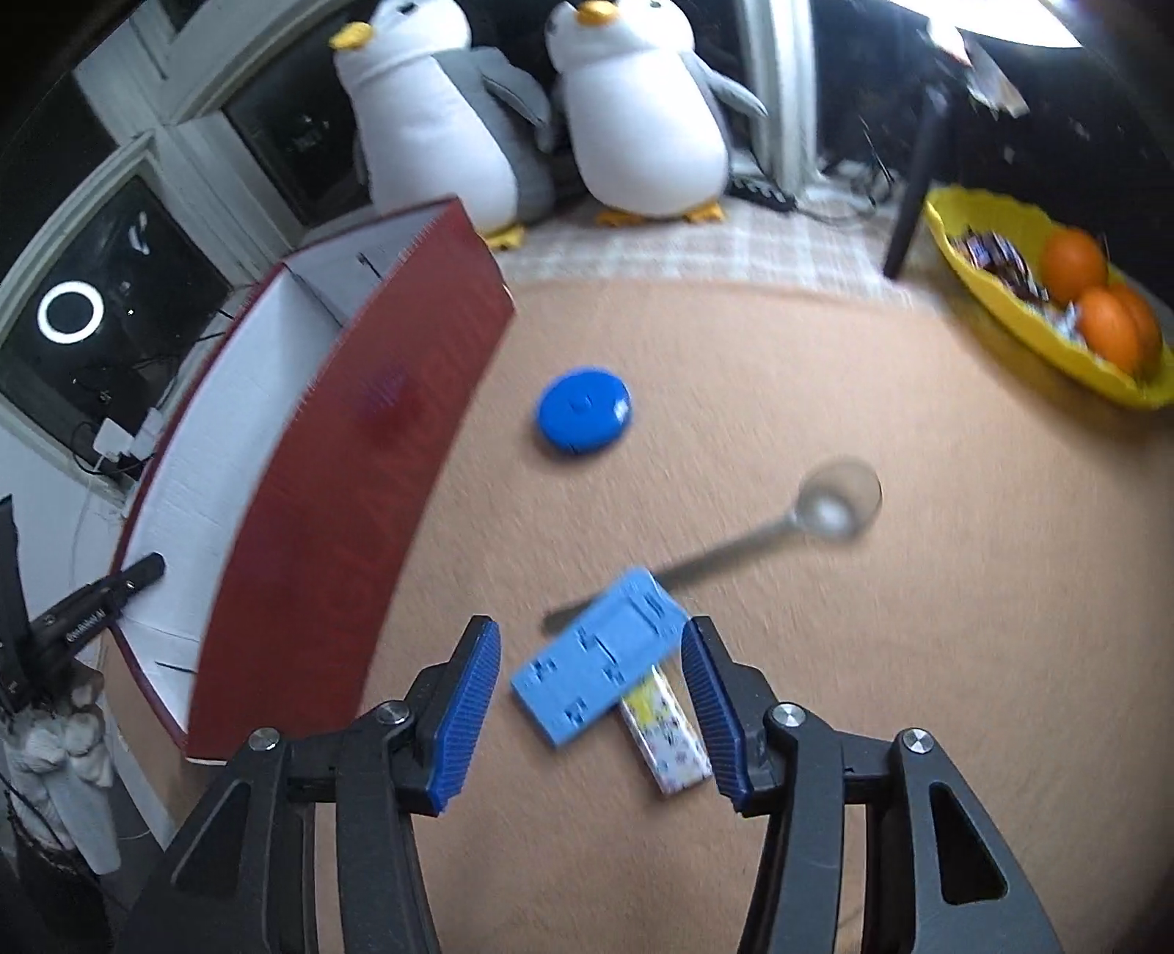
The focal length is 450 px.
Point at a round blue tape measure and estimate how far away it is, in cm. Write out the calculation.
Pixel: (585, 409)
Endpoints: (541, 431), (627, 390)
Span in the image = sqrt((627 - 541)^2 + (431 - 390)^2) = 95 px
True span ≈ 4.9 cm
Depth = focal length * true span / span in the image = 450 * 4.9 / 95 = 23.2 cm
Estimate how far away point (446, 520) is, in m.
0.237
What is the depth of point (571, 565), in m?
0.210
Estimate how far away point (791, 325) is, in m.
0.239
